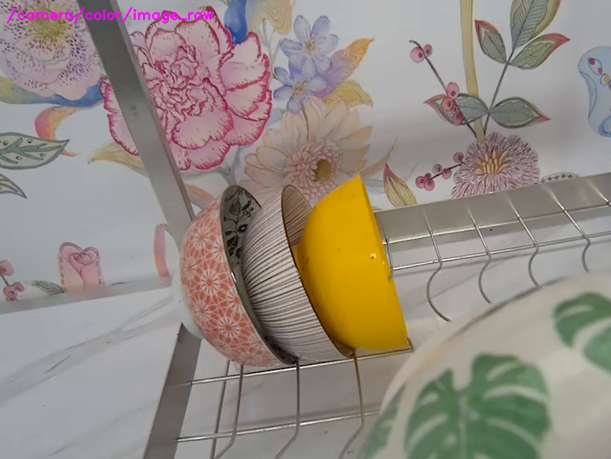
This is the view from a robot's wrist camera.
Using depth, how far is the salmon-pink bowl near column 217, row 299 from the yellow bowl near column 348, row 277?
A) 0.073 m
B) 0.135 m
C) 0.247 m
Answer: A
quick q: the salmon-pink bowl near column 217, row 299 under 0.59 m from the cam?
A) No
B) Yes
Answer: B
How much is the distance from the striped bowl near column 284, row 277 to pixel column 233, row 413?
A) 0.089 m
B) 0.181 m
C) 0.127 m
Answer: C
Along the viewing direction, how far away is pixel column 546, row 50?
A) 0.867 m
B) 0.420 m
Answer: B
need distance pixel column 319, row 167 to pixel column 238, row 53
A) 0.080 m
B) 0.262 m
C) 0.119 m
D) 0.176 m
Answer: C
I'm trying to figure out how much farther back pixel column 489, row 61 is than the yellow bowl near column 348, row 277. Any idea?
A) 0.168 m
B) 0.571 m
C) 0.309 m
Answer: A
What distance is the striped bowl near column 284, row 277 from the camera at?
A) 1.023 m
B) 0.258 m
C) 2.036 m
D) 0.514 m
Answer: B
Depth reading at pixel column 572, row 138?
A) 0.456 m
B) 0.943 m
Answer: A
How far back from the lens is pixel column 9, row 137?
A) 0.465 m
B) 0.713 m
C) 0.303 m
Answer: A
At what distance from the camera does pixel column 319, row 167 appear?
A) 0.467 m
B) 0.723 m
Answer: A
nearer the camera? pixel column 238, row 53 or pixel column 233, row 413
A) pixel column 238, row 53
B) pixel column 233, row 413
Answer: B
